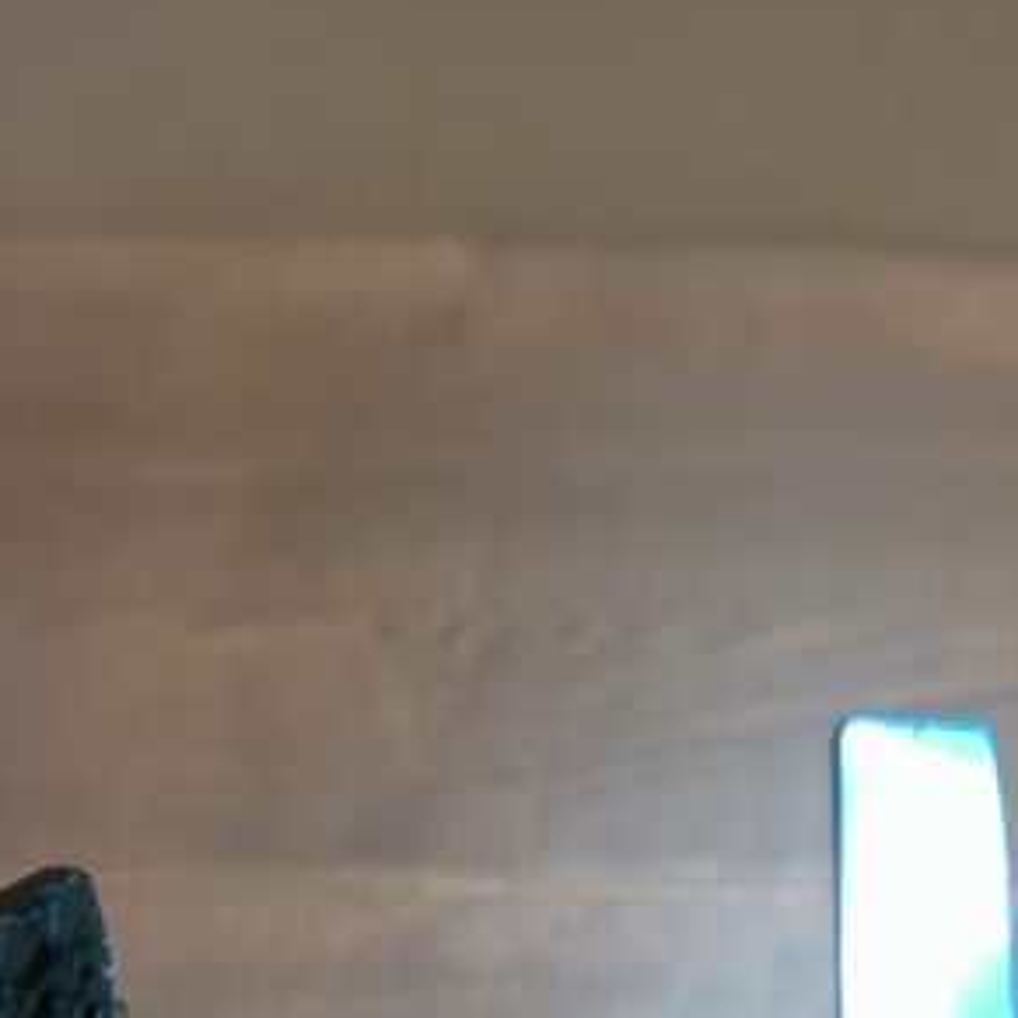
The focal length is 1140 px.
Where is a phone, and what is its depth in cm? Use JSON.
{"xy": [928, 953], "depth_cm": 49.1}
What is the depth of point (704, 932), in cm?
49.8
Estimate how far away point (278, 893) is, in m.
0.50
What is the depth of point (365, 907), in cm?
49.5
